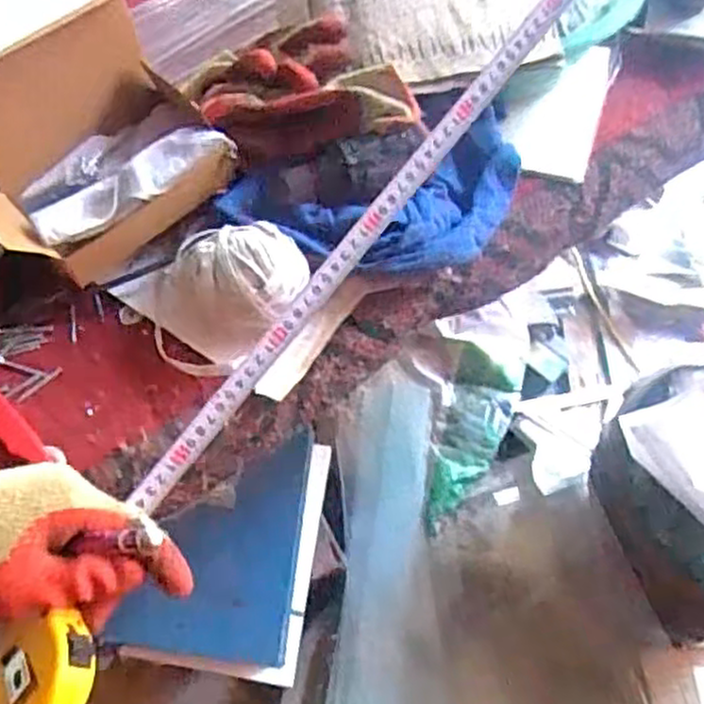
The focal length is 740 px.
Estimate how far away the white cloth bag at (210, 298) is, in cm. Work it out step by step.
Opposite edges: (156, 349), (293, 240)
Physical span ≈ 15.2 cm
Span in the image = √((293 - 156)² + (349 - 240)²) = 175 px
Depth = focal length × physical span / span in the image = 740 × 15.2 / 175 = 64.3 cm
